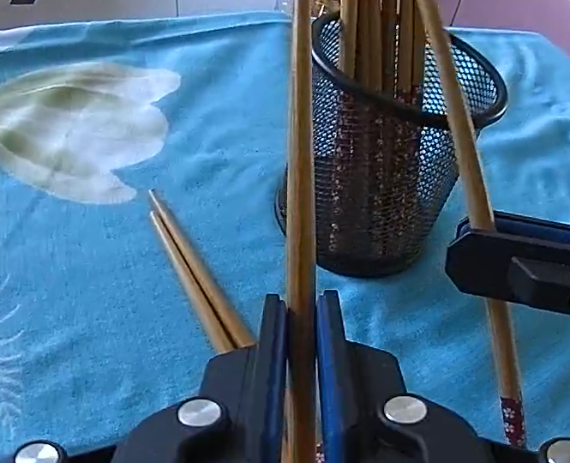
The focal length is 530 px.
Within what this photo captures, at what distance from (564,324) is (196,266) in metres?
0.191

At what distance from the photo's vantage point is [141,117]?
0.980ft

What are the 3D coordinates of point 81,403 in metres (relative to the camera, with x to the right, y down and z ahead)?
(-0.077, 0.067, 0.184)

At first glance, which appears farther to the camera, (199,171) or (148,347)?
(199,171)

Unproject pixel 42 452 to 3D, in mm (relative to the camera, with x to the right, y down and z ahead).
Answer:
(-38, 35, 71)

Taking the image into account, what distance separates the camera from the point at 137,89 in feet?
1.032

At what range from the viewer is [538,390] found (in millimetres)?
222

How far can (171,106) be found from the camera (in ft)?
1.015

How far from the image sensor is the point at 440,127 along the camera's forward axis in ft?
0.596

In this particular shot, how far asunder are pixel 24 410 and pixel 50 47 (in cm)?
24.5

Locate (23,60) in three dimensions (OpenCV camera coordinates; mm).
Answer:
(-174, -108, 304)

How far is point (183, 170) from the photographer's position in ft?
0.909

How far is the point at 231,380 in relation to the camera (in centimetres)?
9.7

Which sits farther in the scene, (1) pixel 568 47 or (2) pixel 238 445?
(1) pixel 568 47

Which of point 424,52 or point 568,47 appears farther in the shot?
point 568,47

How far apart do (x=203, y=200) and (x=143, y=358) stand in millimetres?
94

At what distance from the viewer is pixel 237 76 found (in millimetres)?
341

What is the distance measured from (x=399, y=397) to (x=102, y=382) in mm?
143

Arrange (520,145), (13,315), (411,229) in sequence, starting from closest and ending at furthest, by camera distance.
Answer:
1. (13,315)
2. (411,229)
3. (520,145)

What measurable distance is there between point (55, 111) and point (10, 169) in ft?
0.175

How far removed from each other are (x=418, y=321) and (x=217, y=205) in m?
0.115

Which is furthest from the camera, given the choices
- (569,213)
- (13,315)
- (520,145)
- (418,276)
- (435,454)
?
(520,145)

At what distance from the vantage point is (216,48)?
35.5cm
